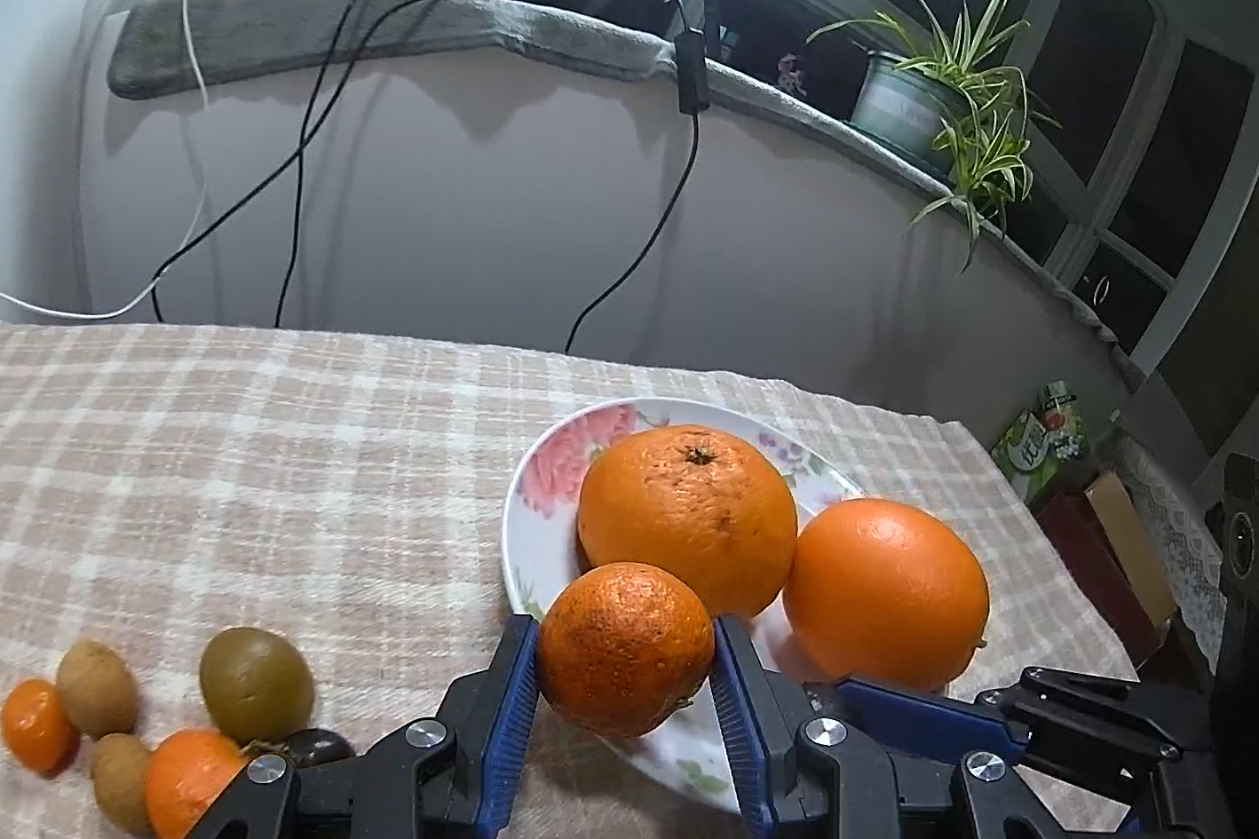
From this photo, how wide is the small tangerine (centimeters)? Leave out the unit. 3.5
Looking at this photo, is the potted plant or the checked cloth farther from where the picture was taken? potted plant
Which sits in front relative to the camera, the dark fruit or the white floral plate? dark fruit
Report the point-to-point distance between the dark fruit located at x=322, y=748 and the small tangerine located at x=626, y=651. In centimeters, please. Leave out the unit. 8.0
